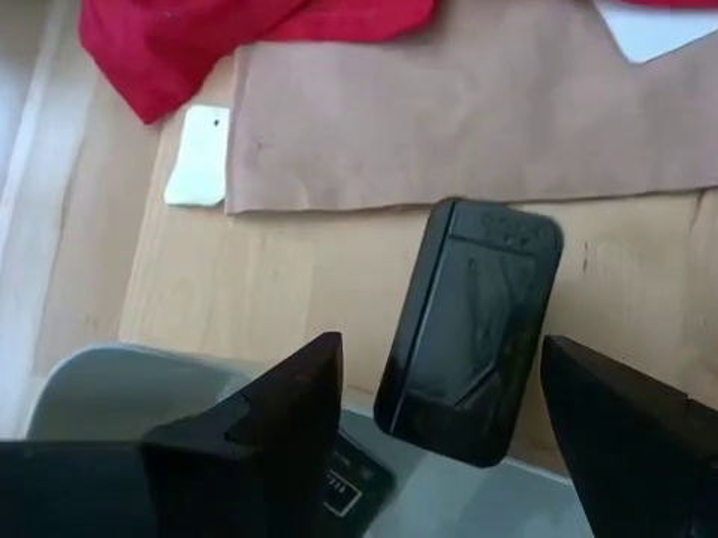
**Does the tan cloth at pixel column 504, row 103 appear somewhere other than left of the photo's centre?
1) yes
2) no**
1

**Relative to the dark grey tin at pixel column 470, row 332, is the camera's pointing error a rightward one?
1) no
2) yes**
1

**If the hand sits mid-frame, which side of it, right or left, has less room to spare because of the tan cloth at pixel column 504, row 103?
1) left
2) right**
2

